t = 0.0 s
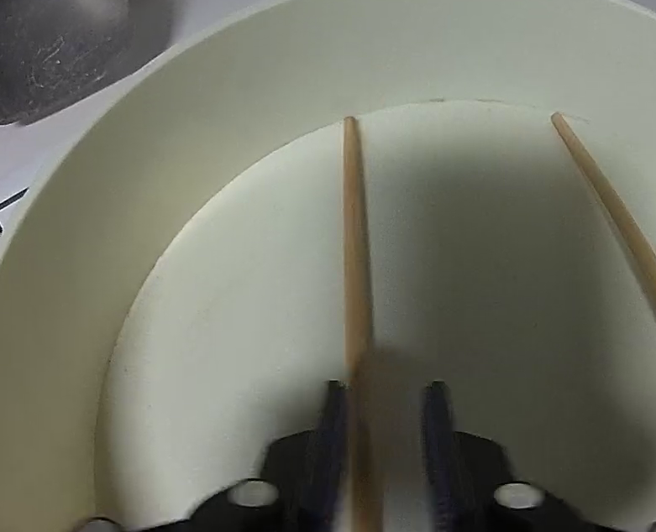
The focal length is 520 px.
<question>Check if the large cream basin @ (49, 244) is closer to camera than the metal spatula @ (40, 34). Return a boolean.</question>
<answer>true</answer>
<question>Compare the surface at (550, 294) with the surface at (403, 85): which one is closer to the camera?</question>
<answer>the surface at (550, 294)</answer>
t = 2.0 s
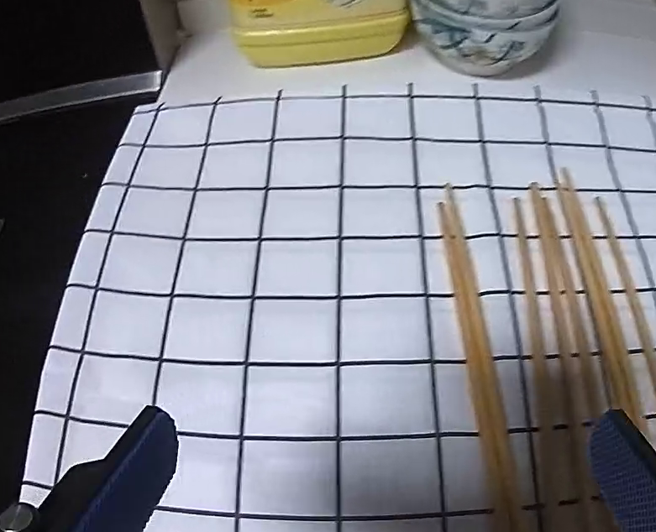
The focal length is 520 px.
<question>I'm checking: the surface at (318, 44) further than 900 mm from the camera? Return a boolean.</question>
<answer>false</answer>
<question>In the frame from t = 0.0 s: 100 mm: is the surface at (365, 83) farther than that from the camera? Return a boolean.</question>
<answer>true</answer>
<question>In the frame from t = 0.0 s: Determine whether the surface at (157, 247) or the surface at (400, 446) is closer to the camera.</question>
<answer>the surface at (400, 446)</answer>
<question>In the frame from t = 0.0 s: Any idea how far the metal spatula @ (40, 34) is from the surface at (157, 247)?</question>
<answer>132 mm</answer>
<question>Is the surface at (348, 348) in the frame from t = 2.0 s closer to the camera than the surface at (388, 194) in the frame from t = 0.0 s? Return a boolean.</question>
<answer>false</answer>
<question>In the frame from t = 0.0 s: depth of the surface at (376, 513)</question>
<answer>130 mm</answer>
